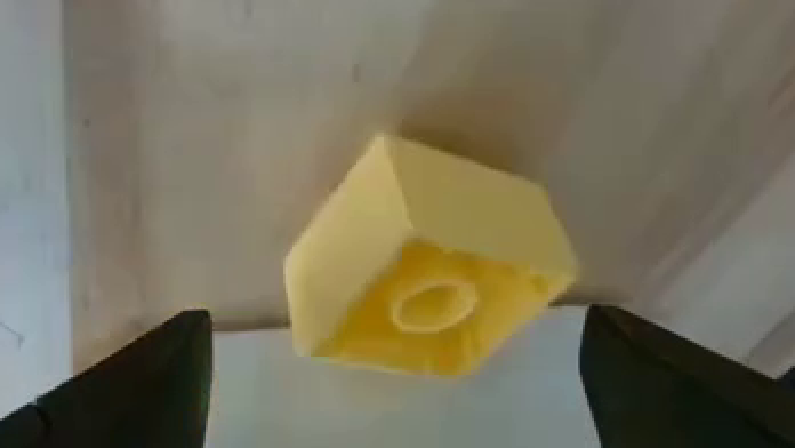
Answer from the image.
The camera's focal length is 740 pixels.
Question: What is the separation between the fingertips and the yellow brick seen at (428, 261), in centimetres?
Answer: 1.4 centimetres.

